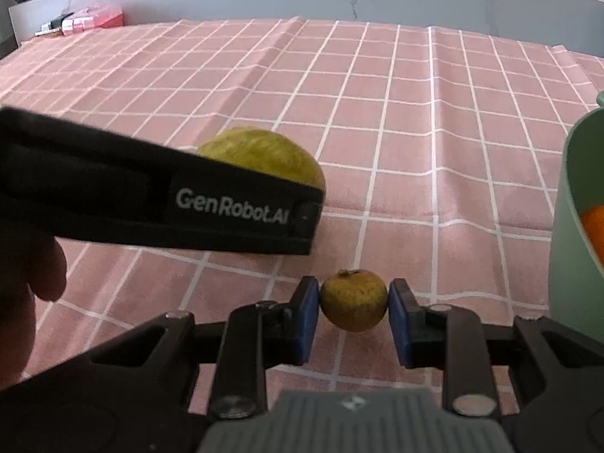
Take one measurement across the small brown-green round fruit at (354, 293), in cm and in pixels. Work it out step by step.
True span ≈ 2.3 cm
Endpoints: (354, 269), (354, 332)
Apparent span = 332 − 269 = 63 px
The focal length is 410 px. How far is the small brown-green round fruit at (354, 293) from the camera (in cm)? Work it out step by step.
Distance = focal length × true span ÷ apparent span = 410 × 2.3 ÷ 63 = 15.0 cm
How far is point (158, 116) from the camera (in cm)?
31.2
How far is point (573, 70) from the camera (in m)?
0.399
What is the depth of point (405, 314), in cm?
11.1
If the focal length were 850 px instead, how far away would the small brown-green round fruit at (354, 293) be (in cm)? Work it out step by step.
Distance = focal length × true span ÷ apparent span = 850 × 2.3 ÷ 63 = 31.0 cm
